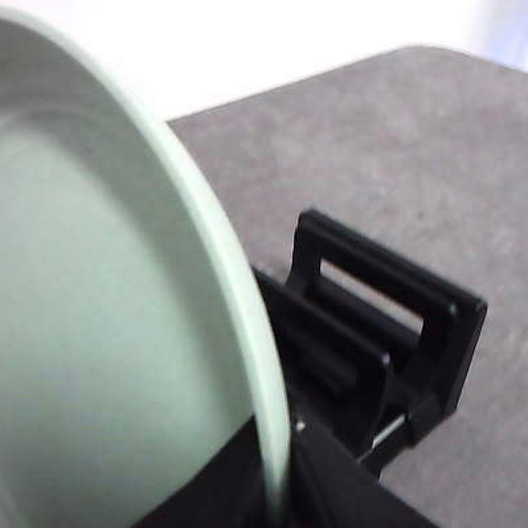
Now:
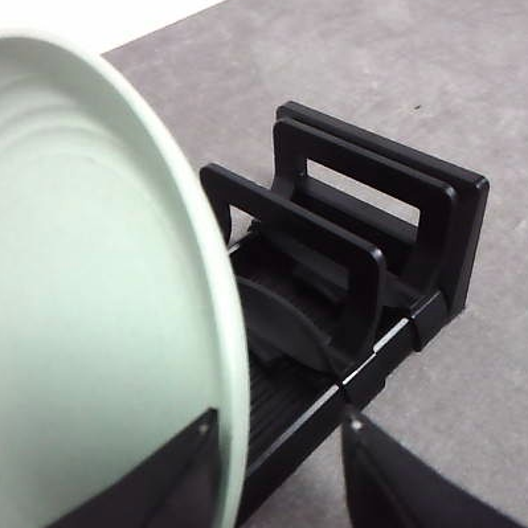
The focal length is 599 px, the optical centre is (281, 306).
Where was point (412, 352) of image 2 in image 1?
[406, 448]
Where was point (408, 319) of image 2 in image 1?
[405, 417]
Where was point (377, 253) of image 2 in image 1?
[386, 359]
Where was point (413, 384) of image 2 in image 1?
[406, 479]
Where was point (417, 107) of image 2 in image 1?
[419, 216]
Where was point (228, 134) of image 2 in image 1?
[245, 221]
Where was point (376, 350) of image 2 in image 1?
[375, 443]
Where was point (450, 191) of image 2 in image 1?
[452, 309]
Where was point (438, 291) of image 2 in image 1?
[434, 394]
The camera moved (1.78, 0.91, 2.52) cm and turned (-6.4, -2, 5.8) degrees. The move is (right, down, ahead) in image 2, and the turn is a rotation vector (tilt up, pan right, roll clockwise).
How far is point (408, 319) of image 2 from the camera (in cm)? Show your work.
Match in image 1: (405, 417)
Lens distortion: small
With the camera's turn undone = (405, 417) rotated by (6.4, 2, -5.8) degrees = (432, 336)
Shift in x = 432 - 408 = 24 px
Pixels from centre = 432 - 281 = 151 px
Depth = (focal length * move right - pixels from centre * move ahead) / shift = (599 * 1.78 - 151 * 2.52) / 24 = (1066.22 - 380.52) / 24 = 685.7 / 24 = 28.6 cm
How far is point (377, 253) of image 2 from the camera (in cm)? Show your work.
Match in image 1: (386, 359)
Lens distortion: small
With the camera's turn undone = (386, 359) rotated by (6.4, 2, -5.8) degrees = (409, 280)
Shift in x = 409 - 377 = 32 px
Pixels from centre = 409 - 281 = 128 px
Depth = (focal length * move right - pixels from centre * move ahead) / shift = (599 * 1.78 - 128 * 2.52) / 32 = (1066.22 - 322.56) / 32 = 743.66 / 32 = 23.2 cm
